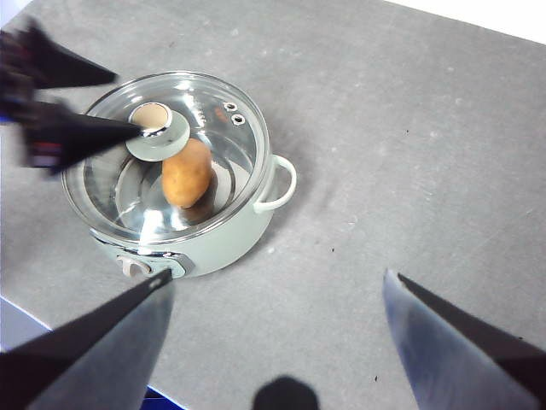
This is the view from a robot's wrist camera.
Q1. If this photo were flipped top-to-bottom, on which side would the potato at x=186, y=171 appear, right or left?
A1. left

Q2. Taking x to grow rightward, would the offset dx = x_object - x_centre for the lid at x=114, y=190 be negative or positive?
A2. negative

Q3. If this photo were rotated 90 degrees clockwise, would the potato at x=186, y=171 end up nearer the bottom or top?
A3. top

